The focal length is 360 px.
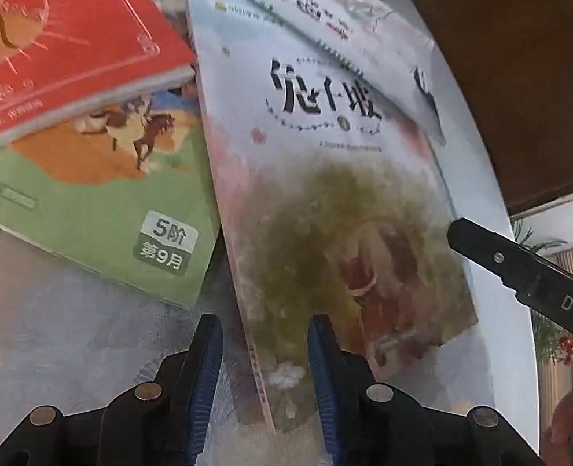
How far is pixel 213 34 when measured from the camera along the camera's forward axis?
0.530 feet

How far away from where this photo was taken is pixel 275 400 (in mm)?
137

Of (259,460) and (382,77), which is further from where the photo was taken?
(382,77)

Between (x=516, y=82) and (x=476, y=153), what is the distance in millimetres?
95

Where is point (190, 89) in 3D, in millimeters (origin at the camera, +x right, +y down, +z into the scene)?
(-44, -67, 153)

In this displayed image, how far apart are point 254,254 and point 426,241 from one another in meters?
0.12

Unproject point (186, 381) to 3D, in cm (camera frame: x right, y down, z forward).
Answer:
(-2.5, 3.7, 8.1)

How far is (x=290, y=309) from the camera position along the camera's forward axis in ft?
0.49

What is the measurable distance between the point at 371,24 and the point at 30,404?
1.107 feet

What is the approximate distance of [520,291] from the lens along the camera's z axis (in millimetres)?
136

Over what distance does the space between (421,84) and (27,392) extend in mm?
324

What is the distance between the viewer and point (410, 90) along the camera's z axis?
24.9cm

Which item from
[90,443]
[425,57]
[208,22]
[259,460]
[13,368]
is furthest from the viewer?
[425,57]

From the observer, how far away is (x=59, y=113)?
111 mm

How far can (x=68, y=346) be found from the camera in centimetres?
10.7

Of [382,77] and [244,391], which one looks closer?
[244,391]

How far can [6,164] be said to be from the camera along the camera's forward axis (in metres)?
0.11

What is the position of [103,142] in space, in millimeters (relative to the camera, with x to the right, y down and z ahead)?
(-73, -37, 126)

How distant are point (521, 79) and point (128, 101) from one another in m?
0.37

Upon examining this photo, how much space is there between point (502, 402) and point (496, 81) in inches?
12.65

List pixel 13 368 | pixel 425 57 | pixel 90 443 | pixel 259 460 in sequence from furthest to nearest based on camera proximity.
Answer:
pixel 425 57
pixel 259 460
pixel 13 368
pixel 90 443

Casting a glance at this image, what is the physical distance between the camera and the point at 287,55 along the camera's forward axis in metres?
0.19

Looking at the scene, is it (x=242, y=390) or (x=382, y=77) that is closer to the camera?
(x=242, y=390)
